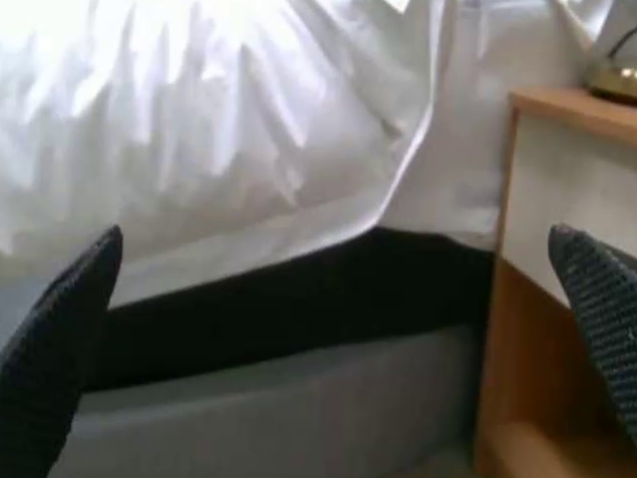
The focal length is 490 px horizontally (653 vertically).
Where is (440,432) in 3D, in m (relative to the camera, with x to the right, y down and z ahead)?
(0.196, 0.235, 0.798)

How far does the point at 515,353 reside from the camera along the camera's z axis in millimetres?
716

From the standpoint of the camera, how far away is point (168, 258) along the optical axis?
0.518 m

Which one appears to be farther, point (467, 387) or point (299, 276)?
point (467, 387)

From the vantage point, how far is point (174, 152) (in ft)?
1.562

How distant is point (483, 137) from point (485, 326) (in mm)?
255

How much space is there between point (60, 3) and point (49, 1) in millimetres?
10

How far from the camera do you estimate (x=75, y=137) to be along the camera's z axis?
45.2cm

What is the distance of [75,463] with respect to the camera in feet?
1.905

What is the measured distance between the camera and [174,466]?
2.050 ft

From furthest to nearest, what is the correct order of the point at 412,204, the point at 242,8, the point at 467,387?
the point at 467,387 → the point at 412,204 → the point at 242,8

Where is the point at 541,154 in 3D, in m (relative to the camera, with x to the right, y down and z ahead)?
(0.257, -0.074, 0.572)

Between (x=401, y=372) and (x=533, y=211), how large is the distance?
0.847ft

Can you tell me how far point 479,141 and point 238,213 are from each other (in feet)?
1.033

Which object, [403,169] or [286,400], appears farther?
[286,400]

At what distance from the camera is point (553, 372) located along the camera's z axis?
0.734 meters

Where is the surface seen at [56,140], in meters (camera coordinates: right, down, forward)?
(-0.251, -0.071, 0.450)

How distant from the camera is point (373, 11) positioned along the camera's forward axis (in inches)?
18.55

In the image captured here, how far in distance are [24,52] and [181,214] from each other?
186 mm

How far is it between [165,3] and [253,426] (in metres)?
0.412

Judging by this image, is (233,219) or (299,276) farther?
(299,276)

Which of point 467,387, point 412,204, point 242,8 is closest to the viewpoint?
point 242,8

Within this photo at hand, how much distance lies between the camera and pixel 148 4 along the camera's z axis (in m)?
0.469
